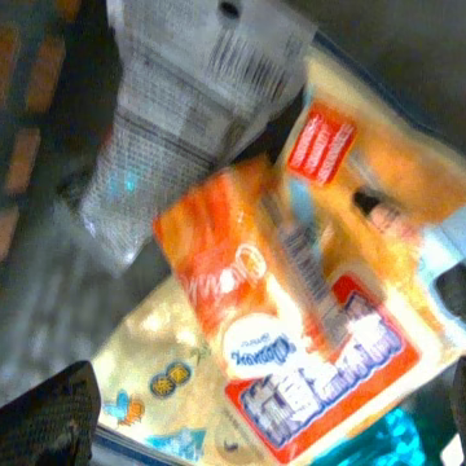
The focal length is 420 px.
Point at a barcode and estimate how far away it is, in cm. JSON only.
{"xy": [241, 64], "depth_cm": 15.9}
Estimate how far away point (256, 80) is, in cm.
16.4
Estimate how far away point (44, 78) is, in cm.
16.8
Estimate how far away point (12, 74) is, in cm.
15.2
